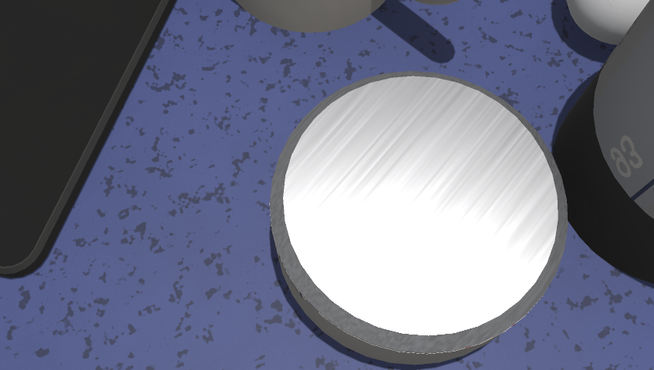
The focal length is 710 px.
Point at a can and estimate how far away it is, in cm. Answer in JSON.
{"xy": [416, 216], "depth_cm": 19.7}
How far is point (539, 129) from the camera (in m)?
0.245
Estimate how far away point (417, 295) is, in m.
0.189
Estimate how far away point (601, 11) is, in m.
0.232
